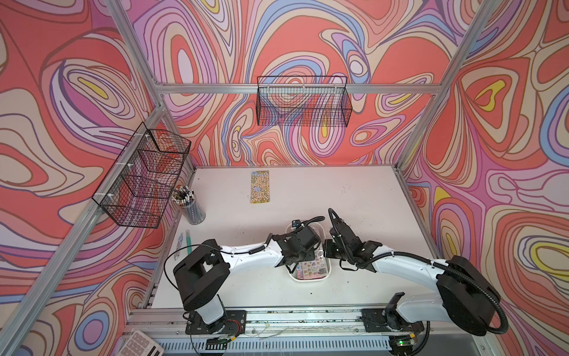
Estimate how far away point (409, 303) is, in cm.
60.5
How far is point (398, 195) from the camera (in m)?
1.112
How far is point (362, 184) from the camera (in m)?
1.149
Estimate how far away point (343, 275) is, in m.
0.855
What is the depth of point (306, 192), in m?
1.114
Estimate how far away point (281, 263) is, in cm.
59.5
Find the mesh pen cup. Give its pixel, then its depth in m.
(197, 215), 0.966 m
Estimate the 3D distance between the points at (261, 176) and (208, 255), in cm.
71.7
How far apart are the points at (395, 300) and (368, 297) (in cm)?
15.2
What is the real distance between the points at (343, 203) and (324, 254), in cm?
36.9
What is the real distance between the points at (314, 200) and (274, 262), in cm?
55.4
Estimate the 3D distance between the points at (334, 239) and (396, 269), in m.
0.199
